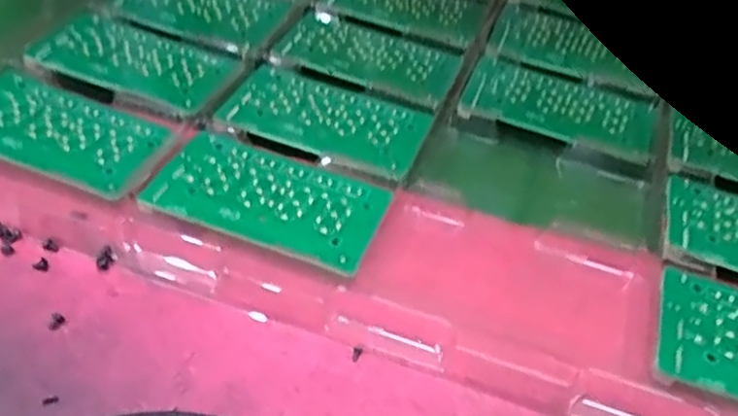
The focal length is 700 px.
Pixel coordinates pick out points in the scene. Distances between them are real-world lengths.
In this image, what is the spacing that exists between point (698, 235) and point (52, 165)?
12.02 inches

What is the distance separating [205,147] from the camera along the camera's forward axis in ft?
1.146

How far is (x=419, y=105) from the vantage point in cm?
39.2

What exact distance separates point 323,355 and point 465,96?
0.184 m

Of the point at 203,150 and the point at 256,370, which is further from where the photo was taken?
the point at 203,150

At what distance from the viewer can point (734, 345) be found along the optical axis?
28.7 centimetres

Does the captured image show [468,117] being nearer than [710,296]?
No

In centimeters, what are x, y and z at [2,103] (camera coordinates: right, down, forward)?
(-18.6, -5.3, 35.6)

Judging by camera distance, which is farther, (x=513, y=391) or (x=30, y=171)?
(x=30, y=171)

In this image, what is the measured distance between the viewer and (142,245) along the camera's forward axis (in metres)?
0.308

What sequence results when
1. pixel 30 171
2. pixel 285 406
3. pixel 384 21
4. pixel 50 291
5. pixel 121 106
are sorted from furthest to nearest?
pixel 384 21 > pixel 121 106 > pixel 30 171 > pixel 50 291 > pixel 285 406

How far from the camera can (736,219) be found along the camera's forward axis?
34.2cm

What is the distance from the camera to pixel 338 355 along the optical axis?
0.934 feet

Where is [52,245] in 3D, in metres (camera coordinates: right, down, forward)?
(-0.140, 0.017, 0.311)

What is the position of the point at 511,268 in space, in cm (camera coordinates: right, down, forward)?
(6.5, 2.8, 31.9)

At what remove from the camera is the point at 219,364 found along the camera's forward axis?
275 millimetres

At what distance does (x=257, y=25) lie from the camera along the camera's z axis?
1.431ft

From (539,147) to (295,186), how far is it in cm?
13.9

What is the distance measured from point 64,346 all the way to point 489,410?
168 millimetres

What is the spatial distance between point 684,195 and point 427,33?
0.189 m

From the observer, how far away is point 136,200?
12.67 inches

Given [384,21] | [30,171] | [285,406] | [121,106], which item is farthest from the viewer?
[384,21]

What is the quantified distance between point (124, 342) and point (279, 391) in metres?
0.067
